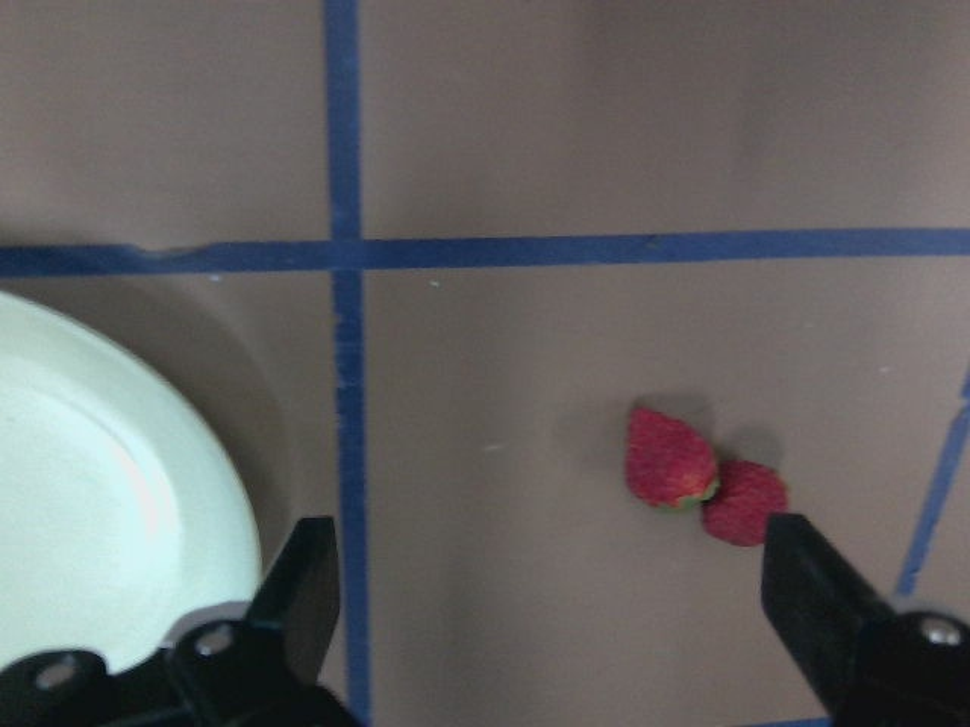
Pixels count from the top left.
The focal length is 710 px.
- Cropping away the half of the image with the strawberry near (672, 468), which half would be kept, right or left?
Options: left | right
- left
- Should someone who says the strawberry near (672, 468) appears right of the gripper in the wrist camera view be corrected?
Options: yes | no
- no
